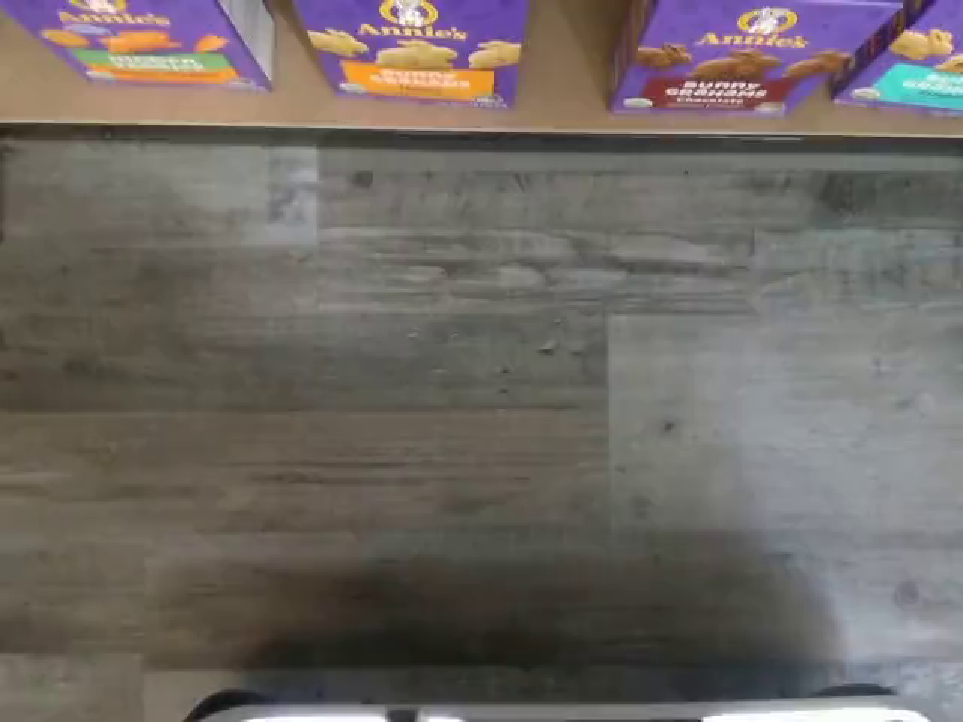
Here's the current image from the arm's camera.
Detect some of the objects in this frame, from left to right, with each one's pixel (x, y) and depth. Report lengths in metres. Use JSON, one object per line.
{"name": "purple snack box", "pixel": [196, 42], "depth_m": 0.609}
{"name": "purple snack box", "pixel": [440, 51], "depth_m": 0.595}
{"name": "purple snack box", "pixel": [703, 56], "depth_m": 0.591}
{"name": "purple snack box", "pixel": [917, 63], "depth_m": 0.634}

